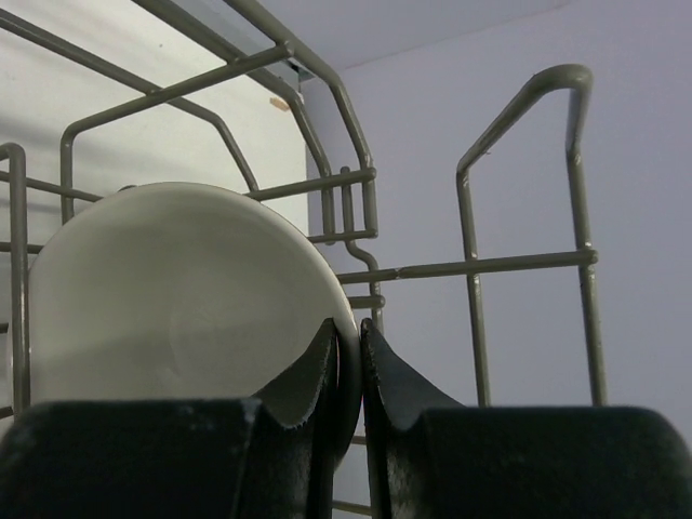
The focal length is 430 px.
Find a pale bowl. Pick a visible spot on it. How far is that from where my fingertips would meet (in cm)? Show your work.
Where the fingertips would meet: pixel (350, 317), depth: about 14.9 cm
Pale bowl: pixel (174, 304), depth: about 16.8 cm
Forward = object depth - fingertip depth = 16.8 - 14.9 = 1.9 cm
Right of the fingertips: about -7.0 cm
Down from the fingertips: about -0.3 cm
Straight-line distance = sqrt(forward^2 + right^2 + down^2) = sqrt(1.9^2 + (-7.0)^2 + (-0.3)^2) = 7.3 cm
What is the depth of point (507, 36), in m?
0.41
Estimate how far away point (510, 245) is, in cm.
40.5
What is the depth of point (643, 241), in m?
0.36
